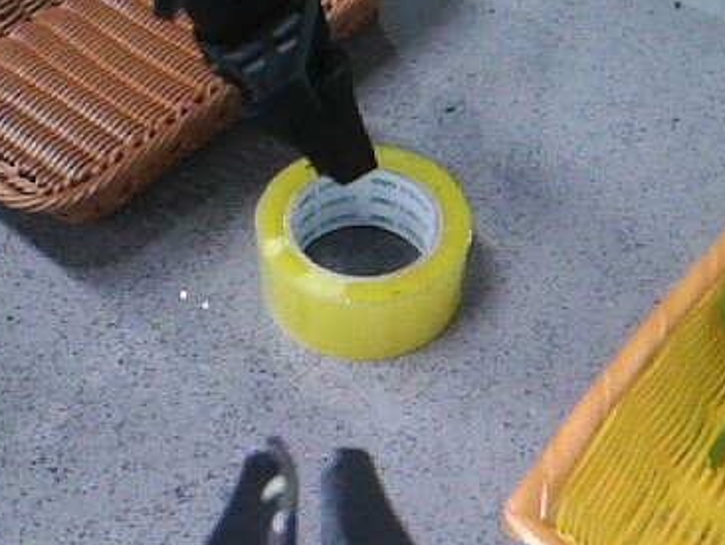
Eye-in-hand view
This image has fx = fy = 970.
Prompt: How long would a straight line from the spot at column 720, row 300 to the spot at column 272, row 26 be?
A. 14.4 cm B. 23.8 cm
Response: B.

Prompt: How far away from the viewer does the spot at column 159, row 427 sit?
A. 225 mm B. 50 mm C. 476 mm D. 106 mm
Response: C.

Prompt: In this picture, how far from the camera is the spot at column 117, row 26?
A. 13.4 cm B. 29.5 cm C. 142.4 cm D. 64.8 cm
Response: D.

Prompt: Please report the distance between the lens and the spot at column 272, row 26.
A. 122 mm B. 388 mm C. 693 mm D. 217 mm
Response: B.

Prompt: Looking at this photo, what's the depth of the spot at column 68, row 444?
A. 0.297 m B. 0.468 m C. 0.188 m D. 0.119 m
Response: B.

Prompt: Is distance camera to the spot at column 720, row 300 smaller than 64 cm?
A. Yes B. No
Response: A.

